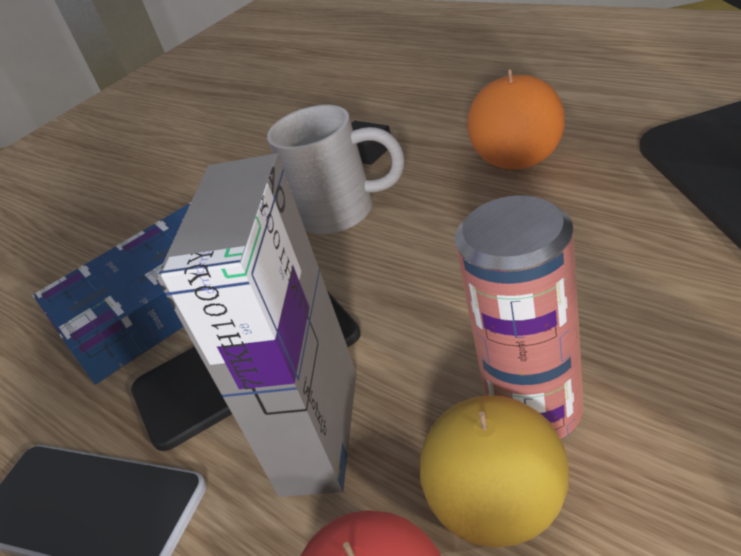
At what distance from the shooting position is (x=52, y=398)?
50.5cm

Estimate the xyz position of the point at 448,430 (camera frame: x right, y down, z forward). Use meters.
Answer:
(0.036, 0.071, 0.328)

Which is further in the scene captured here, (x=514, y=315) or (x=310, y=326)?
(x=310, y=326)

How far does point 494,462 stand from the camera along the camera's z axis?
0.309m

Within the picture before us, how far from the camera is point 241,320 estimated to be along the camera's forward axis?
30.6cm

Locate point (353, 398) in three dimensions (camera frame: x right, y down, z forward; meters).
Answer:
(-0.011, 0.075, 0.438)

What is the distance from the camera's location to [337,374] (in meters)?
0.408

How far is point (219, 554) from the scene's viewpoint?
0.378 m

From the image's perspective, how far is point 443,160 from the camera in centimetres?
62.8

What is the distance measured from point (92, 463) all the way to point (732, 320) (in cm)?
40.0

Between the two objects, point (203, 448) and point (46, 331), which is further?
point (46, 331)

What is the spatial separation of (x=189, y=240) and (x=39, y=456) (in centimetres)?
23.8

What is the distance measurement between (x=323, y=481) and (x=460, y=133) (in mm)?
385

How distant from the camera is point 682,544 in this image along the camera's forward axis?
0.325 m

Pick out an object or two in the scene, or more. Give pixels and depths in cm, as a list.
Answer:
- can (524, 305): 31.3 cm

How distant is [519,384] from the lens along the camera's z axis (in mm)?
348

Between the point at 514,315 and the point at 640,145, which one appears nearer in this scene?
the point at 514,315

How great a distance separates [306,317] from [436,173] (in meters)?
0.290
